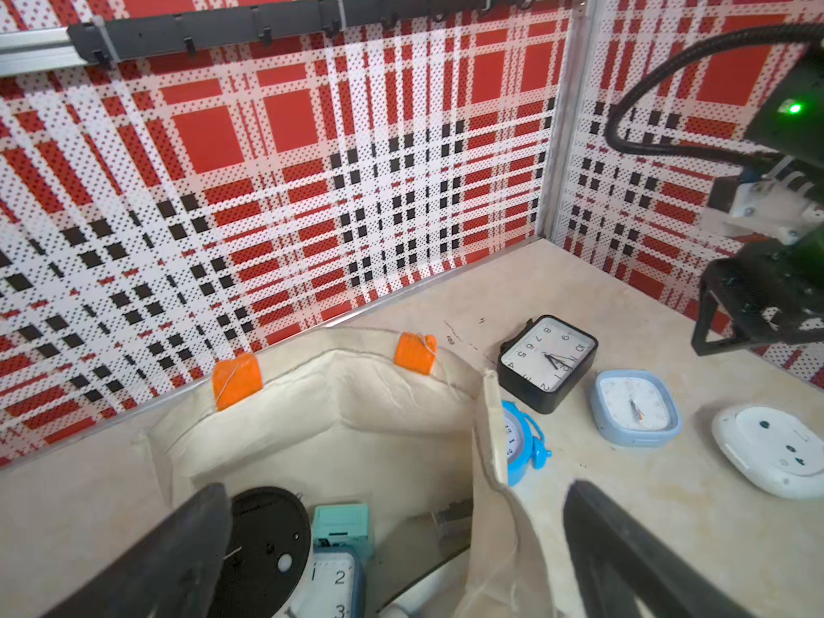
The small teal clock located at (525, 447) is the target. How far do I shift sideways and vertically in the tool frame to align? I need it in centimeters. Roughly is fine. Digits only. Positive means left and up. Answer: [-16, -25]
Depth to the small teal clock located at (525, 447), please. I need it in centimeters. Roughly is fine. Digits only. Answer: 43
